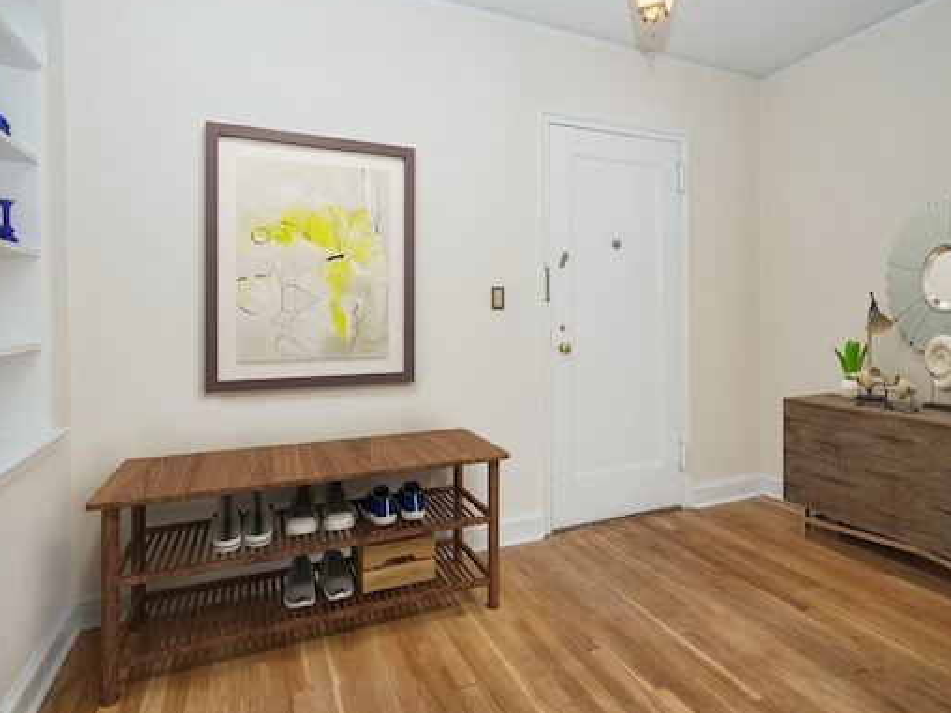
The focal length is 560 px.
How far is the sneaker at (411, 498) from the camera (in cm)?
203.9
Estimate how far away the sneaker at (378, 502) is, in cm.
201.4
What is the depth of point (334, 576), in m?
2.00
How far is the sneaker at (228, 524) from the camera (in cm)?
184.8
